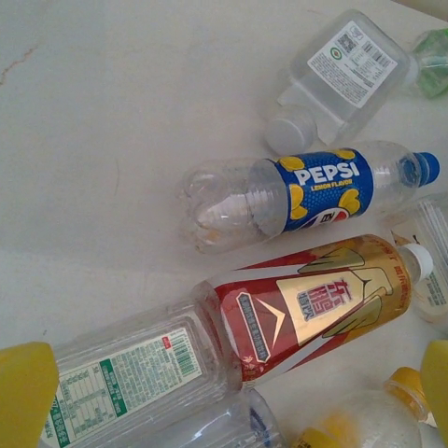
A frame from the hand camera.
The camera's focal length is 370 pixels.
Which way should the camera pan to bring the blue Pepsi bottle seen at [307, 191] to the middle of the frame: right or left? right
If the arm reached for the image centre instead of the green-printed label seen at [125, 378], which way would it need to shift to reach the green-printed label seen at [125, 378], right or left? left
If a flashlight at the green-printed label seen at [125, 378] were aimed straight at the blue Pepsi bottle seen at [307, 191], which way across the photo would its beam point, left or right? right
